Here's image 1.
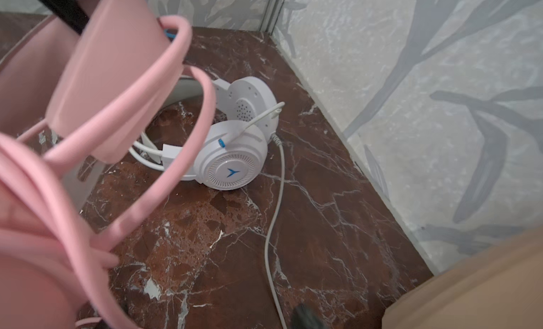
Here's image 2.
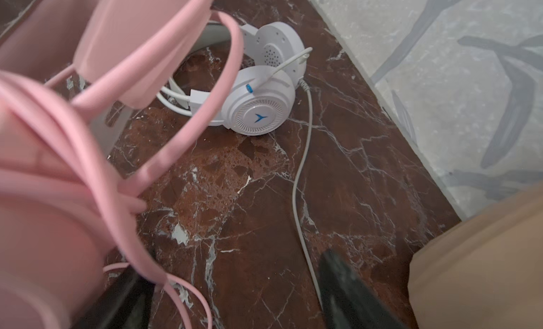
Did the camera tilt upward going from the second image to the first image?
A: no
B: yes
B
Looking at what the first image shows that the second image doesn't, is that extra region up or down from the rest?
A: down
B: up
B
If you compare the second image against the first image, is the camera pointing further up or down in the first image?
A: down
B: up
B
